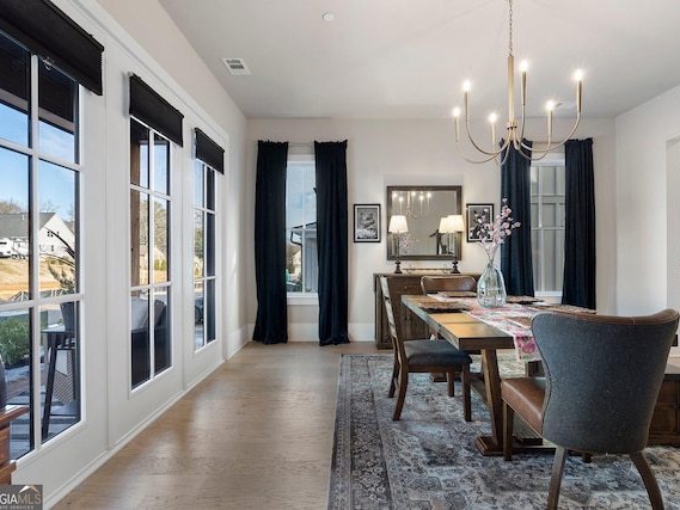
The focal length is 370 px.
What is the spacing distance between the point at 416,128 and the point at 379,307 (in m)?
2.48

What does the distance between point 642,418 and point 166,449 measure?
245 centimetres

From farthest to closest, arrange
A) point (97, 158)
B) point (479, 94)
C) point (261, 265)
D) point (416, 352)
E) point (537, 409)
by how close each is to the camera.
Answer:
point (261, 265)
point (479, 94)
point (416, 352)
point (97, 158)
point (537, 409)

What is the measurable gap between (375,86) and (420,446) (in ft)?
11.4

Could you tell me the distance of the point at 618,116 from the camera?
16.1 feet

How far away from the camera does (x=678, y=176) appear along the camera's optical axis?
4.18 meters

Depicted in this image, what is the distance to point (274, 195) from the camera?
5035mm

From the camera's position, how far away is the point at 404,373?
2.55 metres

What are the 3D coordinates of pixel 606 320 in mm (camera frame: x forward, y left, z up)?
(1359, -993, -245)

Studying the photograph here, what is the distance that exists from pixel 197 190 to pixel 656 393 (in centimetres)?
360

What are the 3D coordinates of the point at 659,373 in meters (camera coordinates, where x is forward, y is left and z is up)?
(1.45, -1.27, -0.47)

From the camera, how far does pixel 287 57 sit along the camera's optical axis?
11.4ft

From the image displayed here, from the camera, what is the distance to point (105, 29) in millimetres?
2117

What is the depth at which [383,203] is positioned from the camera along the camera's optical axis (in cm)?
508

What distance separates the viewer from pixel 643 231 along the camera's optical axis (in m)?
4.52

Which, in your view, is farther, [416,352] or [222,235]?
[222,235]

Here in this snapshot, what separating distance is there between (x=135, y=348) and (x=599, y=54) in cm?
455

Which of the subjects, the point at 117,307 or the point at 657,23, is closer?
the point at 117,307

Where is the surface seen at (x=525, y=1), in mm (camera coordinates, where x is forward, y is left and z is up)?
(2638, -1333, 1821)

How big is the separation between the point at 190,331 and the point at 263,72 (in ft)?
8.56

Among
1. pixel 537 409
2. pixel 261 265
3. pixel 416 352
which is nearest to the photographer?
pixel 537 409

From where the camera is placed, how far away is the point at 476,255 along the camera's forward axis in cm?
501
